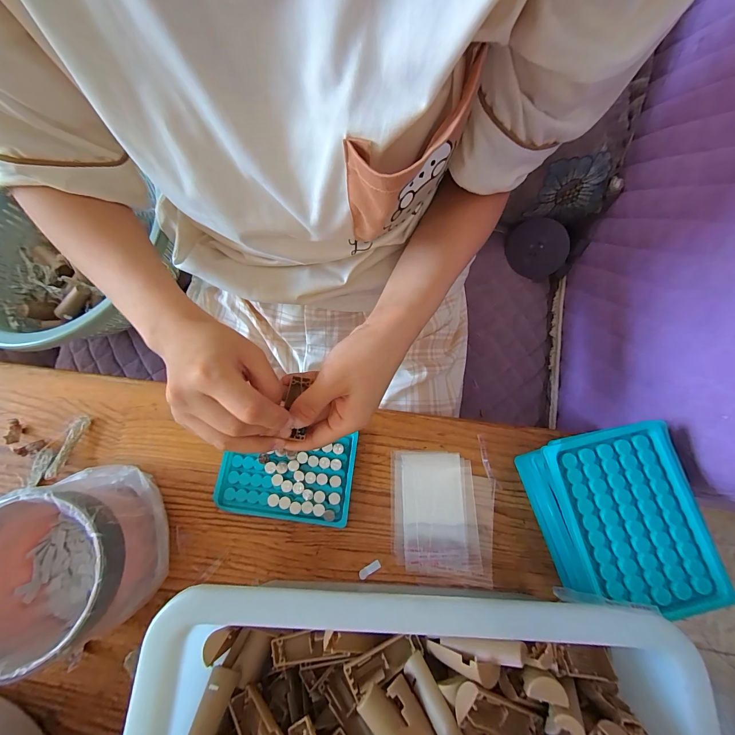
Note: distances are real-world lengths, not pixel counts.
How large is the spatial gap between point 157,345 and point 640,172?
0.55 m

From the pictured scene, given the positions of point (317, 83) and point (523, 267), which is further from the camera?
point (523, 267)

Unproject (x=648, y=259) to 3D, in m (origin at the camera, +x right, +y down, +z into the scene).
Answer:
(0.296, -0.114, 0.340)

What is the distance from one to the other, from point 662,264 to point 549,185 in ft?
0.55

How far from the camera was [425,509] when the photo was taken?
320 millimetres

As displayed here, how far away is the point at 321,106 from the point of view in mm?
169

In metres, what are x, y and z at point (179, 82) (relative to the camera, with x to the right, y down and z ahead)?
(-0.099, -0.150, 0.169)

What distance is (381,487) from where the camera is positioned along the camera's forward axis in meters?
0.33

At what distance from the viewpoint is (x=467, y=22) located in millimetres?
129

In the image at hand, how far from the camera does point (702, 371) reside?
0.27 m

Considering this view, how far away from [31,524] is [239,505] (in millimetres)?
170

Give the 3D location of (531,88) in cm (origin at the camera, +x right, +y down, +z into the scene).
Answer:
(9.9, -16.8, 19.4)

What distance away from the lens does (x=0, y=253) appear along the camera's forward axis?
0.42m

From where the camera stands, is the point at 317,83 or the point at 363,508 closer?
the point at 317,83

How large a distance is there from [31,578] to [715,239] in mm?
674

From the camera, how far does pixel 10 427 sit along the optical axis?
1.080ft

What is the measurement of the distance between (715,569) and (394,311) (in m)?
0.29

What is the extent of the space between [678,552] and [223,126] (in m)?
0.41

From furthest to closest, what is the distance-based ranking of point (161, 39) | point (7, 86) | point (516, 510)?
point (516, 510), point (7, 86), point (161, 39)

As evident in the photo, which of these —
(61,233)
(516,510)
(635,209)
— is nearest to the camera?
(61,233)

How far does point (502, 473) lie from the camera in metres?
0.33

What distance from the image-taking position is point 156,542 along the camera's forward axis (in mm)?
288

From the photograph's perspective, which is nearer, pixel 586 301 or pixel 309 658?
pixel 309 658
